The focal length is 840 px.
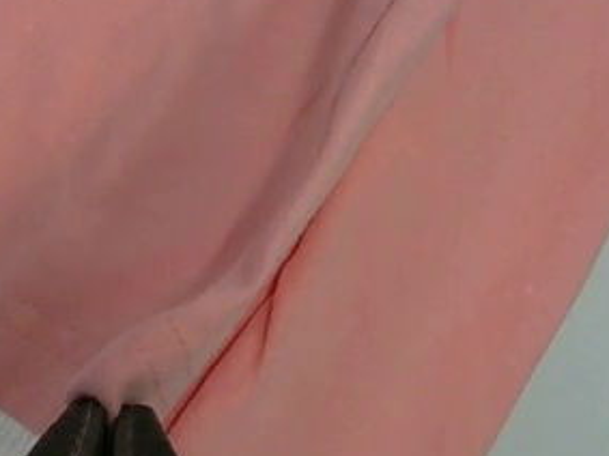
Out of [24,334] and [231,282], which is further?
[231,282]

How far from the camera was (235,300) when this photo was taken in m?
0.250

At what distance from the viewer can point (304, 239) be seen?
262 mm

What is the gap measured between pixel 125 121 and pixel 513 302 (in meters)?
0.144

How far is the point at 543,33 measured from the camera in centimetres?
30.1

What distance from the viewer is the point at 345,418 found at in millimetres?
269

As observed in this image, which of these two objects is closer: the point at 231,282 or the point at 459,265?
the point at 231,282

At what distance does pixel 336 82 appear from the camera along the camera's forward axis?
26.6cm

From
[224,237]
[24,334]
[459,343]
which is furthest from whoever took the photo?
[459,343]

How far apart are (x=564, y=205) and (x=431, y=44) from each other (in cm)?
7.4

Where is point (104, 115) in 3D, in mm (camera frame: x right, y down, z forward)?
(-56, -32, 233)

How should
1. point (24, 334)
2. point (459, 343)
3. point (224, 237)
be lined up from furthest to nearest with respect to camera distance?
point (459, 343)
point (224, 237)
point (24, 334)

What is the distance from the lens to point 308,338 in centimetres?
26.4

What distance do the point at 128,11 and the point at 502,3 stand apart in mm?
125

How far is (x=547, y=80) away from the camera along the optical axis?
0.303m

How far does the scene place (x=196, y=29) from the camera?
245 mm

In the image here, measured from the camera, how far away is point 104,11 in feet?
0.765

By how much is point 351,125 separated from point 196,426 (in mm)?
102

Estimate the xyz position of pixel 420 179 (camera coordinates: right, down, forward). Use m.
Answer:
(0.035, -0.015, 0.281)

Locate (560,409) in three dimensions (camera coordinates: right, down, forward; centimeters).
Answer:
(8.9, 6.5, 31.1)

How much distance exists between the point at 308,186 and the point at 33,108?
8.5 cm

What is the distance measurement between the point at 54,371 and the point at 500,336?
149 mm

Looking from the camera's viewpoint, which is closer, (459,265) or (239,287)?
(239,287)
